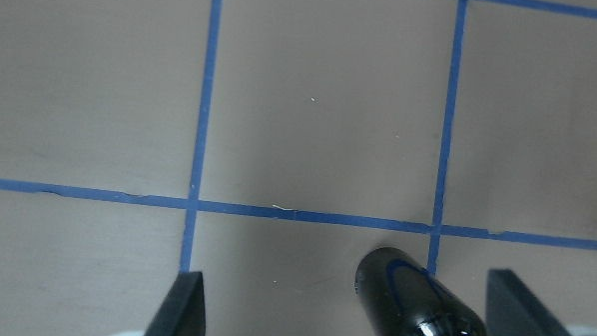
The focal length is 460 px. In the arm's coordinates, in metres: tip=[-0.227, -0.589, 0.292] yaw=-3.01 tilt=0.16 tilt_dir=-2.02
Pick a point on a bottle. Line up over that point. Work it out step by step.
Bottle: at (415, 315)
Spot straight below the gripper: (293, 181)
Error right in the image ≈ 0.075 m
Error up in the image ≈ -0.074 m
Image right, in the arm's axes = (cos(yaw), sin(yaw)) = (cos(-3.01), sin(-3.01)) = (-0.991, -0.131)
Image up, in the arm's axes = (-sin(yaw), cos(yaw)) = (0.131, -0.991)
Move = error right × image right + error up × image up = 0.075 × (-0.991, -0.131) + (-0.074) × (0.131, -0.991) = (-0.084, 0.064) m
Goal = tip + move = (-0.227, -0.589) + (-0.084, 0.064) = (-0.311, -0.525) m
Length of the move = √((-0.084)² + 0.064²) = 0.106 m
Already lined up (within 0.02 m)? 0.106 ≥ 0.02, so no
